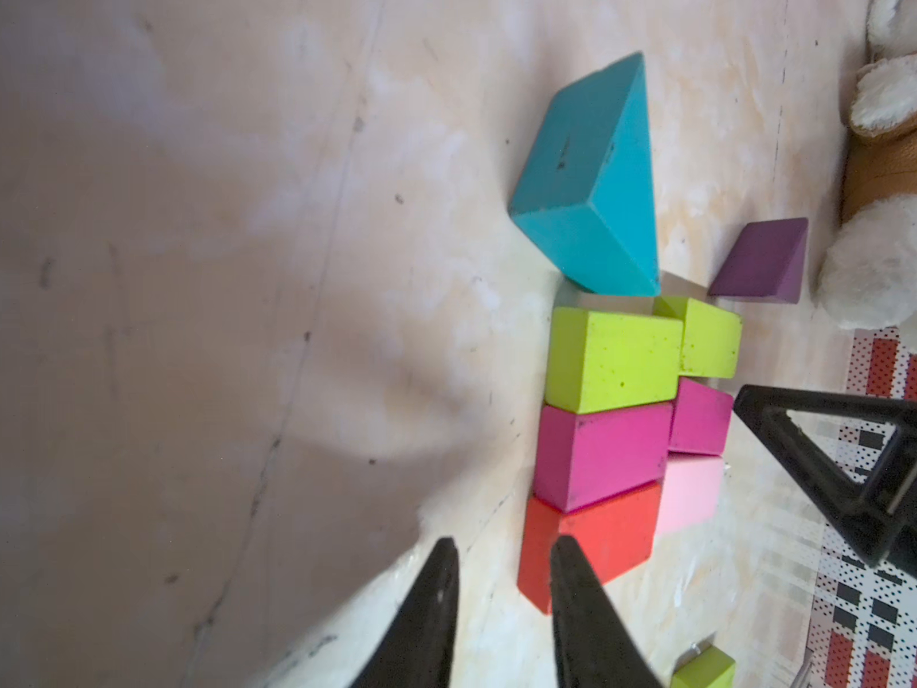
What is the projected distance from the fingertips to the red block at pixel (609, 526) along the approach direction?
Roughly 2.8 cm.

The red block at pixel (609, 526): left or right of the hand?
Looks like right.

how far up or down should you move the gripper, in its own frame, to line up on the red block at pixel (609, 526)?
Shift 2.4 cm down.

